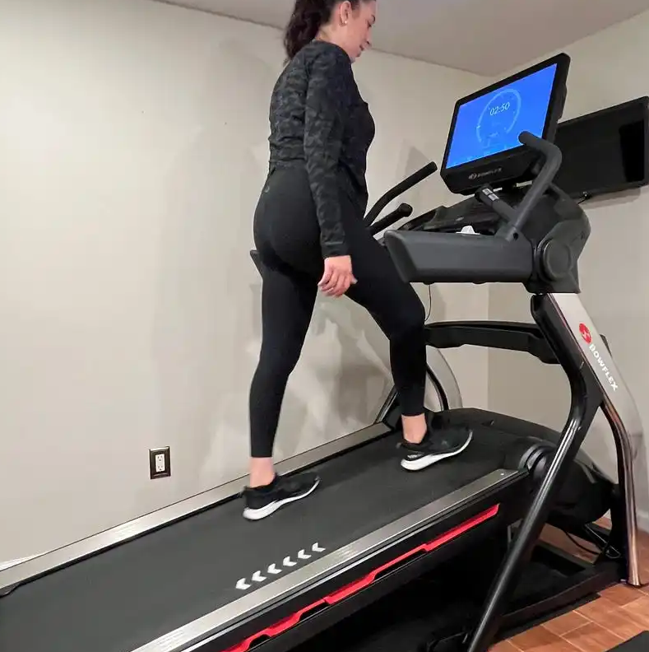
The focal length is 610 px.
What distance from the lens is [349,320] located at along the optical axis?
2.72 meters

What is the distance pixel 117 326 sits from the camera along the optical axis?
225 cm

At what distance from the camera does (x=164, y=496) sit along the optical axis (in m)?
2.36

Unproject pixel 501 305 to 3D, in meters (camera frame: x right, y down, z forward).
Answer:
(0.89, -0.10, 3.04)

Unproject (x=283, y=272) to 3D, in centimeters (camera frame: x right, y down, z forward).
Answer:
(-12, -16, 181)

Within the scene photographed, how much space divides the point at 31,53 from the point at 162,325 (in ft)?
3.32

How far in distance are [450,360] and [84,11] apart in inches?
83.7

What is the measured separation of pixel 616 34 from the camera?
2435 mm

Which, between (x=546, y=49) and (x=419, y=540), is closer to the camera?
(x=419, y=540)

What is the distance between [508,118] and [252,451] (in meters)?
1.27

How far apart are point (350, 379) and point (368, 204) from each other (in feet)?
2.68

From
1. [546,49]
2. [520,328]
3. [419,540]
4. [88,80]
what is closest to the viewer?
[419,540]

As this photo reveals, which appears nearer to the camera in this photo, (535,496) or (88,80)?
(535,496)

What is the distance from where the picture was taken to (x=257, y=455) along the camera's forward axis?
1.81 meters

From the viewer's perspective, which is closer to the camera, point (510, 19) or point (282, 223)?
point (282, 223)

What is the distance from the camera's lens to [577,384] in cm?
173

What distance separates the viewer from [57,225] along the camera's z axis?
85.0 inches

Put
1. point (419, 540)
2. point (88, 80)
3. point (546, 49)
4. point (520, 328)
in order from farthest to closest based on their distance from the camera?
point (546, 49)
point (88, 80)
point (520, 328)
point (419, 540)

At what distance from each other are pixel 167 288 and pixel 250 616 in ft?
4.45

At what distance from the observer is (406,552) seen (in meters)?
1.51

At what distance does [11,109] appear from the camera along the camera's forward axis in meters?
2.09

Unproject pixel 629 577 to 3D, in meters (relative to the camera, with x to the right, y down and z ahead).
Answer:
(0.97, 0.80, 1.87)

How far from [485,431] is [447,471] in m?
0.26
